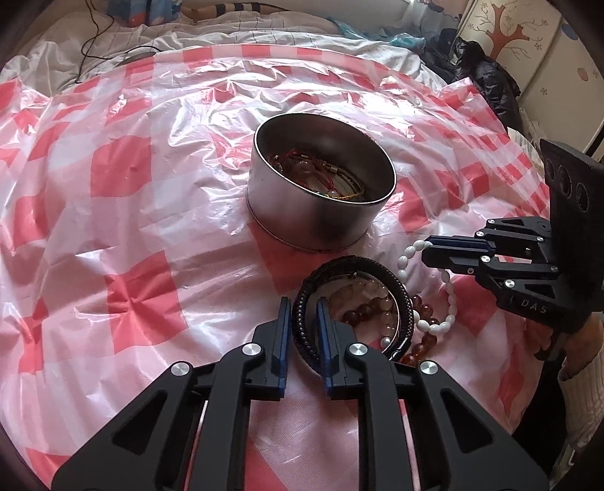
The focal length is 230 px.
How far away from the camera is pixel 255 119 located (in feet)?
0.720

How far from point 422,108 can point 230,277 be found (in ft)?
1.902

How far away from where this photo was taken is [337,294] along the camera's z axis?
14.3 centimetres

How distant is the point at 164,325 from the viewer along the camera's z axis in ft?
0.356

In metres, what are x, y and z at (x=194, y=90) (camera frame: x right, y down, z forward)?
(-0.127, -0.187, 0.213)

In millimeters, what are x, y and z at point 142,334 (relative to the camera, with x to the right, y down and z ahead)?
(-89, 50, 103)

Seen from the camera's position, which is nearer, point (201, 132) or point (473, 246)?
point (473, 246)

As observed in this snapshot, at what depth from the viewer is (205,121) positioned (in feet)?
0.622

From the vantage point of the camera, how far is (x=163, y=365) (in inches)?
3.71

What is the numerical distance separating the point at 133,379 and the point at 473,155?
1.611 feet

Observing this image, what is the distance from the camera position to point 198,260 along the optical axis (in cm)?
13.0

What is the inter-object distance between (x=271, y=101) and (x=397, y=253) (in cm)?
23.2

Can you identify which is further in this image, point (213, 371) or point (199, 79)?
point (199, 79)

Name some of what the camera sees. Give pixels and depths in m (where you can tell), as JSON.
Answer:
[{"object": "dark garment", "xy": [486, 83]}, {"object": "crinkled red-and-white checked plastic sheet", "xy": [124, 241], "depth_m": 0.121}]

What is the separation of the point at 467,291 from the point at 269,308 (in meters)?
0.162

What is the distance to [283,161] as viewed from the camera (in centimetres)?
16.5

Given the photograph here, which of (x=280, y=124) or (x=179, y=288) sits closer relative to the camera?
(x=179, y=288)

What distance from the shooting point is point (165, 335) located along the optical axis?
0.106 m
